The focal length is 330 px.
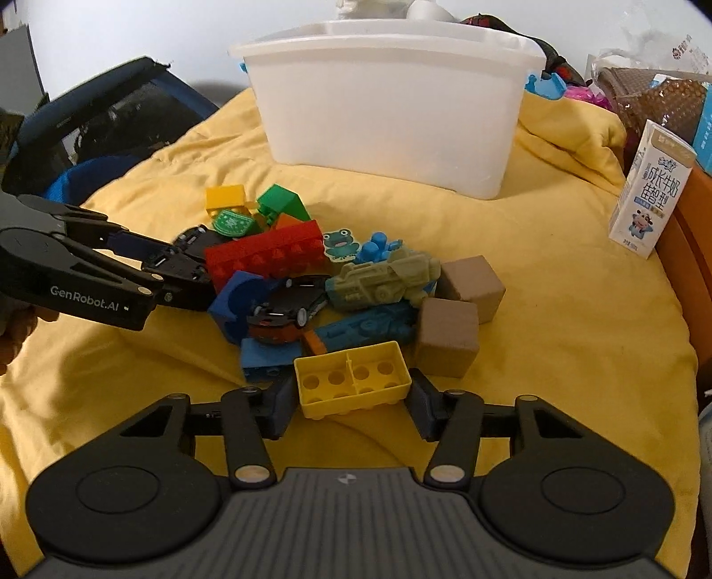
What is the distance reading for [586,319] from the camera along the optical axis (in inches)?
6.91

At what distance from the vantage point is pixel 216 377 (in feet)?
0.54

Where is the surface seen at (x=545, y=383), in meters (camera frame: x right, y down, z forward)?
(0.101, 0.044, 0.152)

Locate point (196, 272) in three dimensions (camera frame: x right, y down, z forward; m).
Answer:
(-0.099, -0.017, 0.189)

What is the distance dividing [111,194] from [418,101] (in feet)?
1.13

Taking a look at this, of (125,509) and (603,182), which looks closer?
(125,509)

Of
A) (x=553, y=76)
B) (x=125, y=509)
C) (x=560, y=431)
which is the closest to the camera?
(x=125, y=509)

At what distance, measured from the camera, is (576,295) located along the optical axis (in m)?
0.19

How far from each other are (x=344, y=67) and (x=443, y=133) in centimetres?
9.5

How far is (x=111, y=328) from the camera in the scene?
18.5 cm

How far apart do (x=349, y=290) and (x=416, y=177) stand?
15.5 cm

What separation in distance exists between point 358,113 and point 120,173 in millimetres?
675

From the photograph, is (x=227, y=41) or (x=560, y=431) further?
(x=227, y=41)

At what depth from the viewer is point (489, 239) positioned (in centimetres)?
23.0

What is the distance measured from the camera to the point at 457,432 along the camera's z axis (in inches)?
2.86

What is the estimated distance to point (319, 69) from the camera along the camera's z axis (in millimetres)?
220

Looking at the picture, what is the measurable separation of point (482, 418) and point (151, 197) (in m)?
0.35

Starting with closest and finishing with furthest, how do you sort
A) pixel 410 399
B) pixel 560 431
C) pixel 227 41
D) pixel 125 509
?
pixel 125 509 < pixel 560 431 < pixel 410 399 < pixel 227 41

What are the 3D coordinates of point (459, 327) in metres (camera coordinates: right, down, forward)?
(0.049, 0.013, 0.153)

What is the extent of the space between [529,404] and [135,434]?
107 mm

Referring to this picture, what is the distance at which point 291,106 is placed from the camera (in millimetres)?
262

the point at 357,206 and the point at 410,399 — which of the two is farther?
the point at 357,206

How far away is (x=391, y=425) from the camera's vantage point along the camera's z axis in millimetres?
146
